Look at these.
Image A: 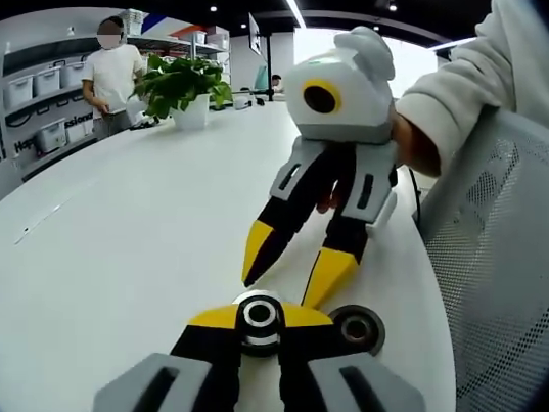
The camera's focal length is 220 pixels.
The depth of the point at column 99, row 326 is 10.7 cm.
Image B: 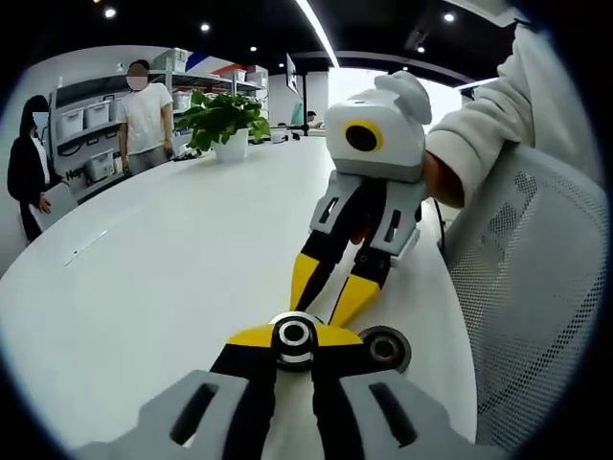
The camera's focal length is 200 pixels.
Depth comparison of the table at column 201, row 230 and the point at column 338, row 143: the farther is the table at column 201, row 230.
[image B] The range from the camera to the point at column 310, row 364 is 11.0 cm.
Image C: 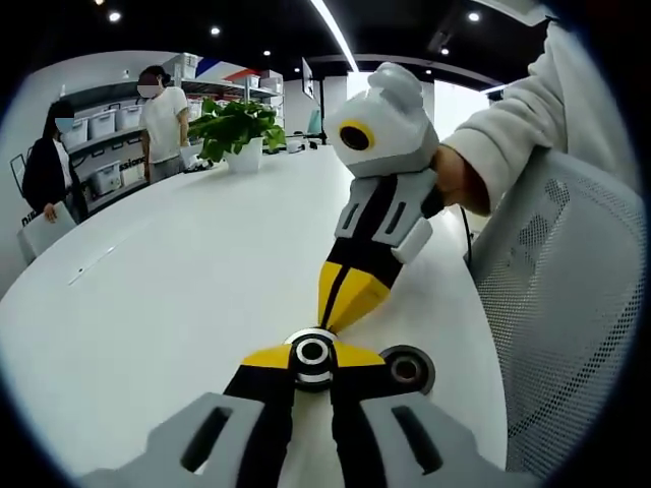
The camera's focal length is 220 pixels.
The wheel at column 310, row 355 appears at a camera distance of 12.1 cm.
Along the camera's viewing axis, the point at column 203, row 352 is 13.4 cm out.
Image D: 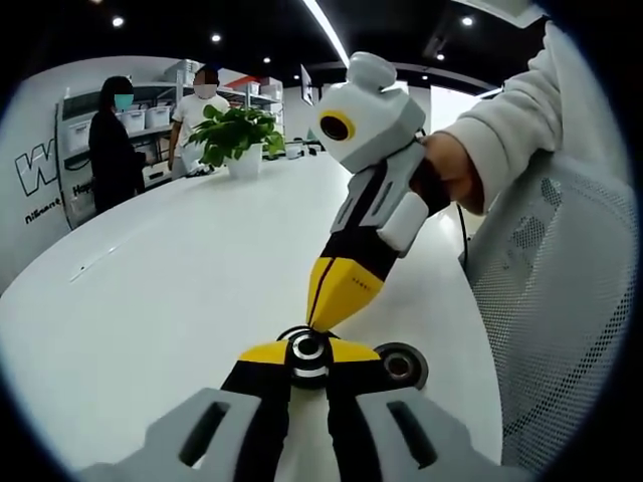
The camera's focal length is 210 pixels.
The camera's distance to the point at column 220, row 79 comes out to 261.6 cm.
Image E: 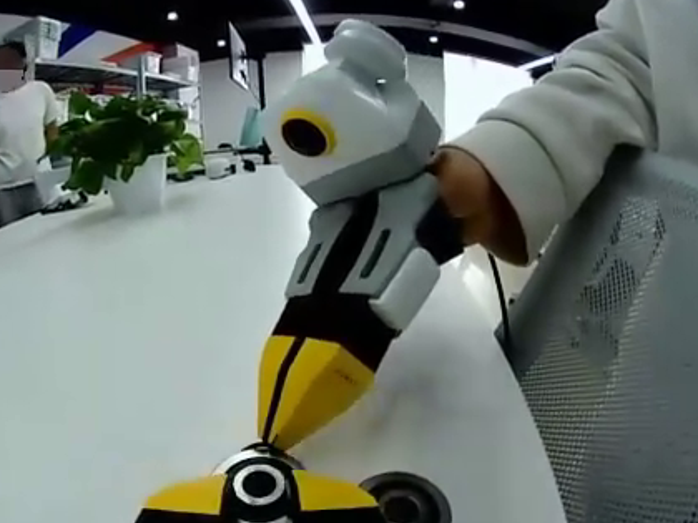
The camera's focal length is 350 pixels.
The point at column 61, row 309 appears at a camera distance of 25.1 cm.
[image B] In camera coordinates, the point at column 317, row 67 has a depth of 409.3 cm.
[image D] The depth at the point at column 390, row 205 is 11.5 cm.
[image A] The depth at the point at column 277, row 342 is 10.6 cm.
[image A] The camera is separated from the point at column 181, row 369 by 4.9 cm.
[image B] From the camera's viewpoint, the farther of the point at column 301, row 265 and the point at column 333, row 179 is the point at column 333, row 179.
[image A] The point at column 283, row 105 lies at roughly 133.9 cm from the camera.
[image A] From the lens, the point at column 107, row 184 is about 33.0 cm away.
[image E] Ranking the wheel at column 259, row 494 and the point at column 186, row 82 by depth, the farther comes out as the point at column 186, row 82.
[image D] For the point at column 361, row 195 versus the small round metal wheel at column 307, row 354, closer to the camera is the small round metal wheel at column 307, row 354.
